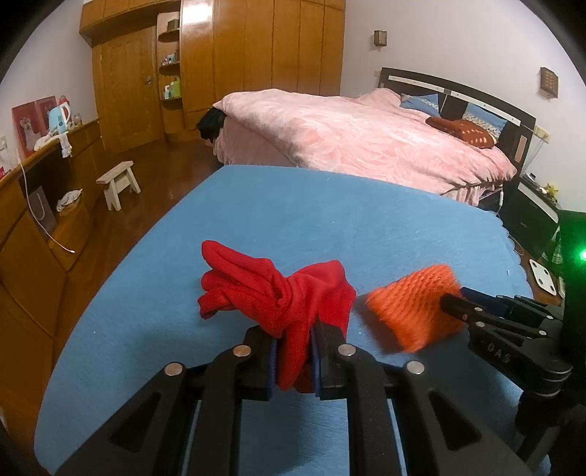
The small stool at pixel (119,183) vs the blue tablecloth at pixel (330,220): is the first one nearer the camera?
no
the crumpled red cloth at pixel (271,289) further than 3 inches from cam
yes
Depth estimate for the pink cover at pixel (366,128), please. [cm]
55.8 centimeters
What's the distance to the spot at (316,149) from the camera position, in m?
0.486 meters
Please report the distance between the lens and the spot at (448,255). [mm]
242 millimeters
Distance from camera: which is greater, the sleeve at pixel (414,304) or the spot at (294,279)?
the sleeve at pixel (414,304)
